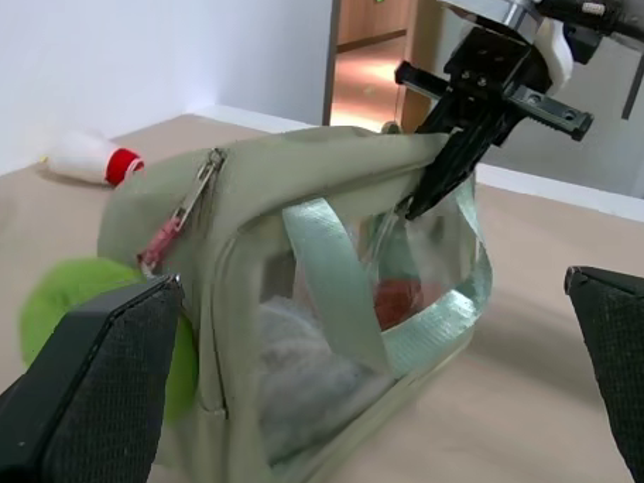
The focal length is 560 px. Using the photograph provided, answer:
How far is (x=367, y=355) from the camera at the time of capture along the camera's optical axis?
233 millimetres

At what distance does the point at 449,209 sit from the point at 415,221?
0.021 m

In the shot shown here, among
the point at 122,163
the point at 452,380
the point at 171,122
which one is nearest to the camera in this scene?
the point at 452,380

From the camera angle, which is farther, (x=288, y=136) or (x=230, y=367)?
(x=288, y=136)

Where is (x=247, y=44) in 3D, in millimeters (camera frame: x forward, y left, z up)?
(1015, 132, 353)

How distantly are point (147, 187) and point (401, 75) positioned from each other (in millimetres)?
178

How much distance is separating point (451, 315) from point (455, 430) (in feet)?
0.262

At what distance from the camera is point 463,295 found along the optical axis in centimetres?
31.8

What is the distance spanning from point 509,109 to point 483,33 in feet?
0.134

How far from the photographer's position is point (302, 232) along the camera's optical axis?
0.704 feet

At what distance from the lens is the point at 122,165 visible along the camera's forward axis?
618 mm

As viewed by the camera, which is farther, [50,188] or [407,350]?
[50,188]

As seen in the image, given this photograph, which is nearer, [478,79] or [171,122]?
[478,79]

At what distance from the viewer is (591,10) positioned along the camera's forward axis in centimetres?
25.4

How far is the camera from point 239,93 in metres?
1.031

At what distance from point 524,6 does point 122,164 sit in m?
0.476

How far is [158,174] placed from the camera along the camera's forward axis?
0.224 m

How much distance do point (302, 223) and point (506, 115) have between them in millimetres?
145

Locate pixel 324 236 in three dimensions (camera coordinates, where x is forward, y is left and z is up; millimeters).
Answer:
(217, -1, 2)

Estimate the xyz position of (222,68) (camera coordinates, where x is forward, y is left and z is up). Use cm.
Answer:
(96.5, 16.9, 29.5)

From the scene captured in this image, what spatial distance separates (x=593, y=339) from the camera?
0.313 feet

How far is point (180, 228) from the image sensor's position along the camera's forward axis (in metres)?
0.205

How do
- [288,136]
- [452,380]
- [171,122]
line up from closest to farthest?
[288,136] < [452,380] < [171,122]
